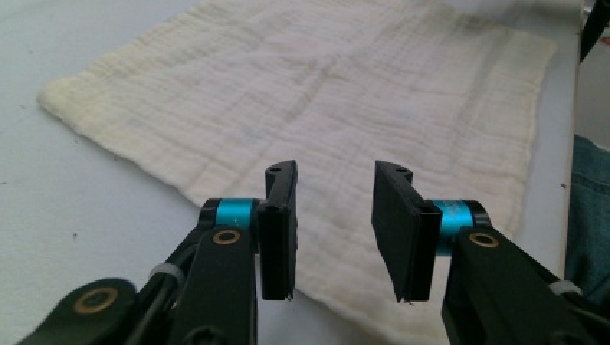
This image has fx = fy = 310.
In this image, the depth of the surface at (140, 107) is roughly 20.6 centimeters.
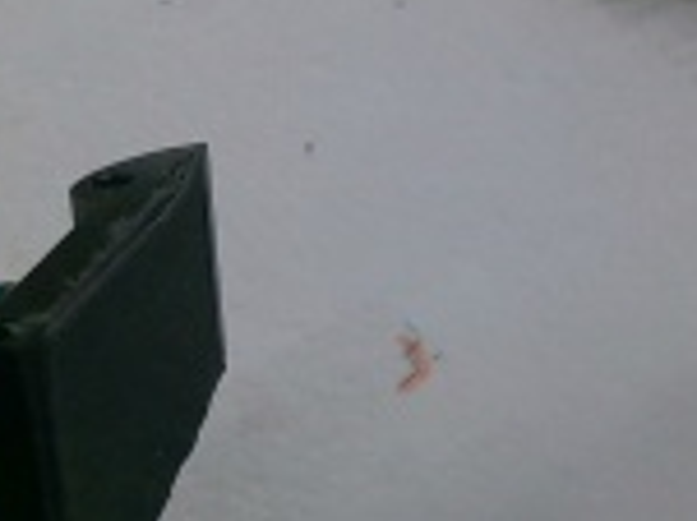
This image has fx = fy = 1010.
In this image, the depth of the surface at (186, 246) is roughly 9.8 centimeters.
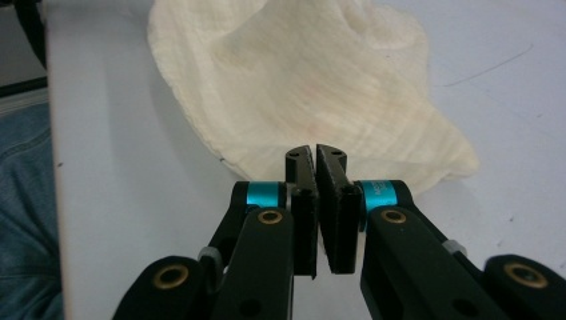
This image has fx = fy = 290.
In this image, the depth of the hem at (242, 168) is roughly 17.6 centimeters.
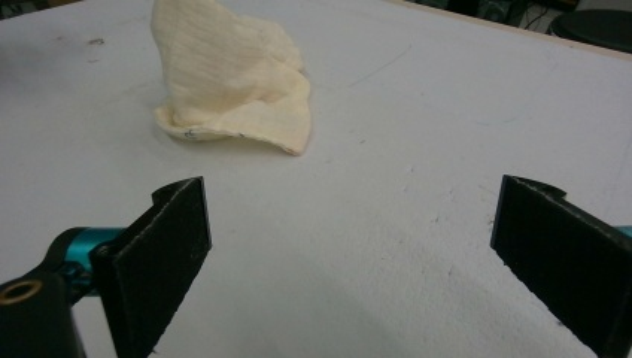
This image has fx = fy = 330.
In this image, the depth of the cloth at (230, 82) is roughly 23.6 centimeters.
